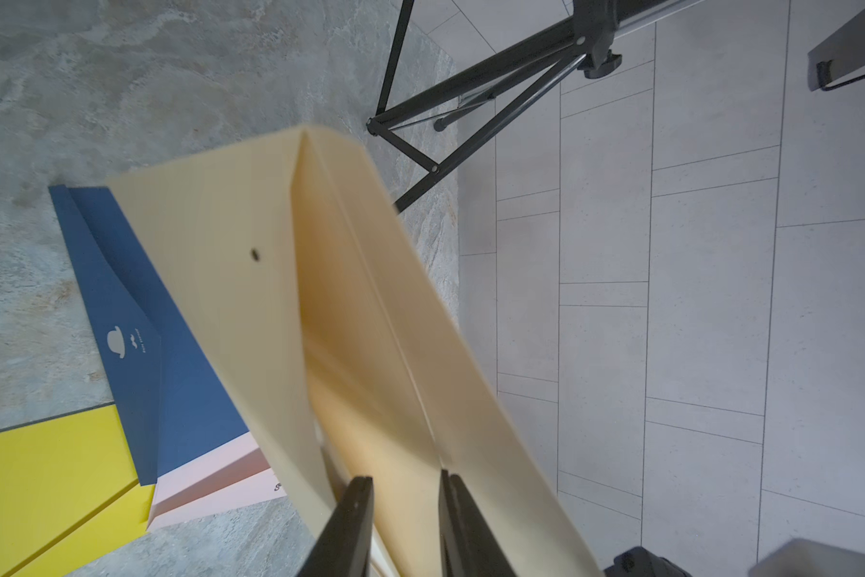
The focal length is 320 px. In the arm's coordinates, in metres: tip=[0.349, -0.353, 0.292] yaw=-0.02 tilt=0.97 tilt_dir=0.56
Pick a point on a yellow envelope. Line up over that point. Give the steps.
Yellow envelope: pixel (59, 497)
Spot straight below the gripper: (341, 455)
Error right in the picture: about -0.055 m
Error up in the picture: about -0.079 m
Picture right, in the arm's axes = (cos(yaw), sin(yaw)) = (cos(-0.02), sin(-0.02)) = (1.000, -0.020)
Picture up, in the arm's axes = (-sin(yaw), cos(yaw)) = (0.020, 1.000)
Move = error right * picture right + error up * picture up = -0.055 * (1.000, -0.020) + (-0.079) * (0.020, 1.000) = (-0.057, -0.078) m
Goal = tip + move = (0.349, -0.353) + (-0.057, -0.078) = (0.292, -0.431) m
Length of the move = sqrt((-0.057)^2 + (-0.078)^2) = 0.097 m
Lined up already (within 0.02 m)? 0.097 >= 0.02, so no
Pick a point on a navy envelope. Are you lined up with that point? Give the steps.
Navy envelope: pixel (178, 413)
Spot straight below the gripper: (341, 455)
Error right in the picture: about 0.016 m (measured parallel to the ground, though from here the point appears left of the landing spot)
Error up in the picture: about -0.039 m (measured parallel to the ground, though from here the point appears above the landing spot)
Picture right, in the arm's axes = (cos(yaw), sin(yaw)) = (cos(-0.02), sin(-0.02)) = (1.000, -0.020)
Picture up, in the arm's axes = (-sin(yaw), cos(yaw)) = (0.020, 1.000)
Move = error right * picture right + error up * picture up = 0.016 * (1.000, -0.020) + (-0.039) * (0.020, 1.000) = (0.015, -0.039) m
Goal = tip + move = (0.349, -0.353) + (0.015, -0.039) = (0.364, -0.392) m
Length of the move = sqrt(0.015^2 + (-0.039)^2) = 0.042 m
Lined up (within 0.02 m)? 0.042 >= 0.02, so no
